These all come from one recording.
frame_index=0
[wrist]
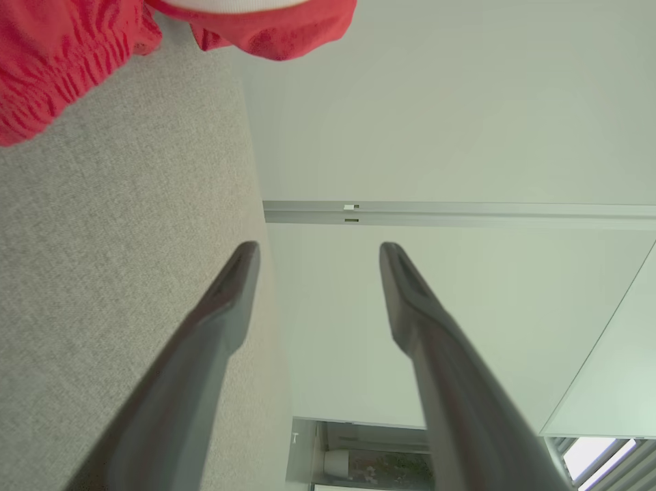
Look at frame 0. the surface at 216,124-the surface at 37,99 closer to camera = The surface at 37,99.
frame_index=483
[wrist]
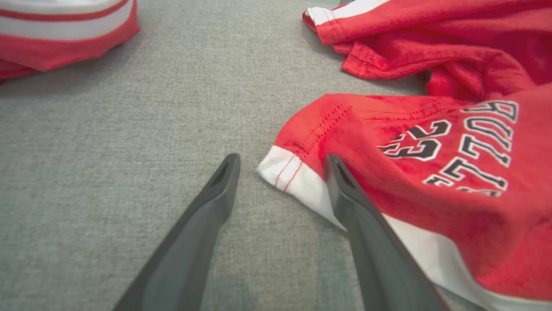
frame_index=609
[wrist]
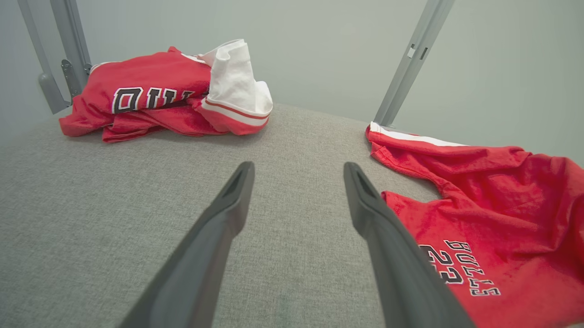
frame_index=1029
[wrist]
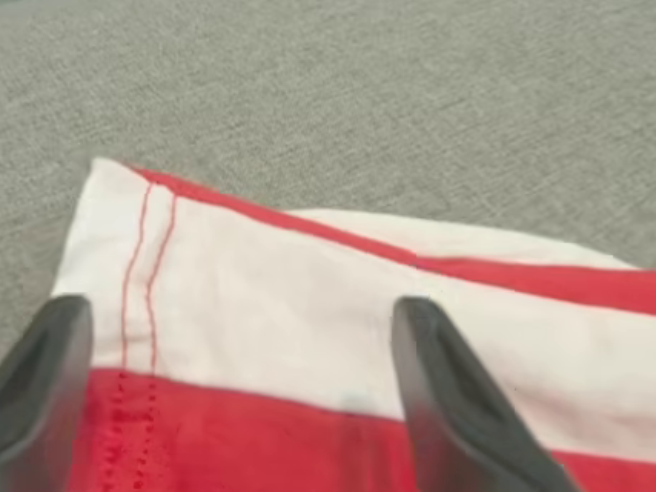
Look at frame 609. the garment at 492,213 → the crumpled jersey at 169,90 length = 14.3 in.
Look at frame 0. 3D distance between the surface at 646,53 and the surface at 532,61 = 7.8 in.
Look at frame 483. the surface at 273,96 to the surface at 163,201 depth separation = 1.7 in.
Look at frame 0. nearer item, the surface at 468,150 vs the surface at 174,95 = The surface at 174,95.
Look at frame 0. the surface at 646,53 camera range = 23.1 in.
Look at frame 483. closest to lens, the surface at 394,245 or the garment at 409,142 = The surface at 394,245.
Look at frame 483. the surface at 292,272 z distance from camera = 3.5 in.
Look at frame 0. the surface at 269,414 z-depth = 18.8 in.
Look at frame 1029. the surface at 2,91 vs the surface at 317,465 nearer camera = The surface at 317,465.
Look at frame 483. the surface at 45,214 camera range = 3.4 in.
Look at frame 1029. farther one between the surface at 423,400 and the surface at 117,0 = The surface at 117,0.
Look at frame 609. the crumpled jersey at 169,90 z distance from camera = 9.4 in.
